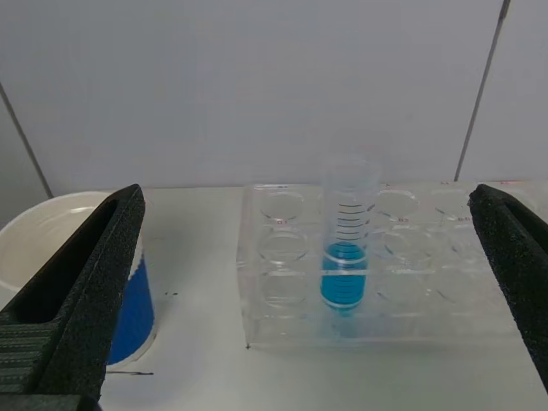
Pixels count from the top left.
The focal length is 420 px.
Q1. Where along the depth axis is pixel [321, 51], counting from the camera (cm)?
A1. 32.7 centimetres

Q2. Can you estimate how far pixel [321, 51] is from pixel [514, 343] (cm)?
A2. 25.2 centimetres

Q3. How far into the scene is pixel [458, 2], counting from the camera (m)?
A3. 0.301 metres

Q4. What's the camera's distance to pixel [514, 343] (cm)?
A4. 27.6 centimetres

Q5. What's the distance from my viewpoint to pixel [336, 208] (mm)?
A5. 218 millimetres

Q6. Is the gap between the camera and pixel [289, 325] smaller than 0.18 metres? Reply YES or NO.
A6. NO

